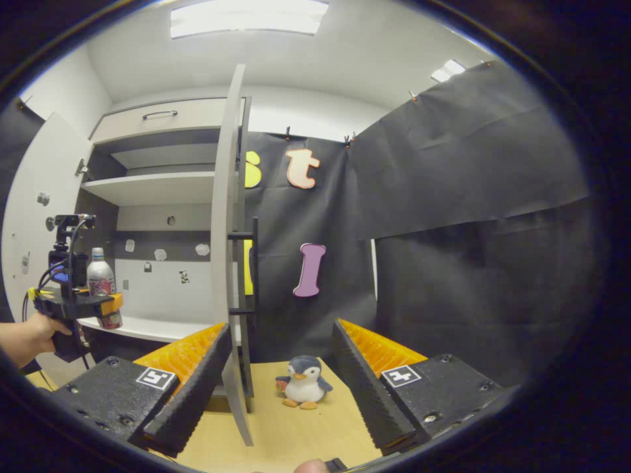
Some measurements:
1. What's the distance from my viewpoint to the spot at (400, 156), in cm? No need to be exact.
Roughly 81 cm from the viewpoint.
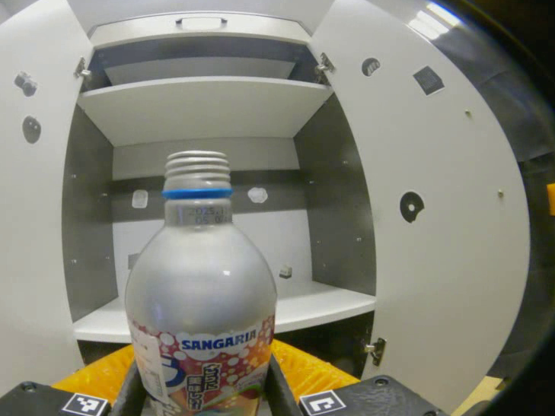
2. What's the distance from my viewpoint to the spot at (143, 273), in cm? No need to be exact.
Roughly 7 cm from the viewpoint.
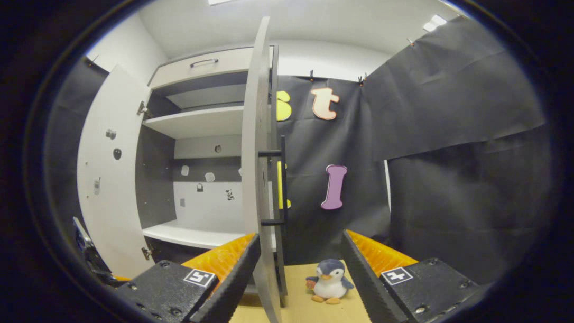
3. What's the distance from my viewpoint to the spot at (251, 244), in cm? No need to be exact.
Roughly 13 cm from the viewpoint.
